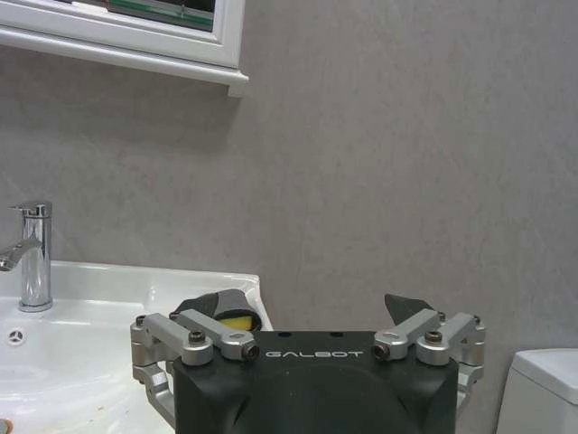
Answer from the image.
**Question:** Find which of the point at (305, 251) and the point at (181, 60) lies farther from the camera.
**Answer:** the point at (305, 251)

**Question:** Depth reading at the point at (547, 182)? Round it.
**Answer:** 88 centimetres

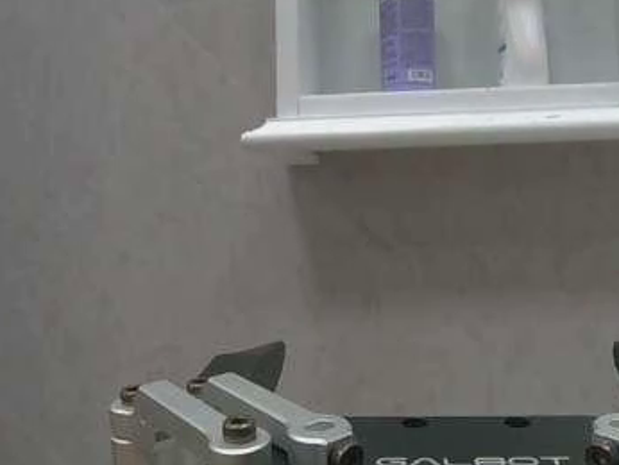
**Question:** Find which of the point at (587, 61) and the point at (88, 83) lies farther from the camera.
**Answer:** the point at (88, 83)

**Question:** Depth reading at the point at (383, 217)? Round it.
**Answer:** 63 centimetres

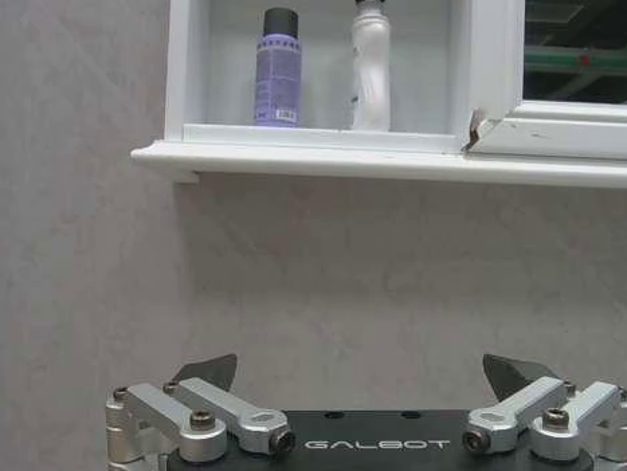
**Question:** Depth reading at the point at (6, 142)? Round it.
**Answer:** 60 centimetres

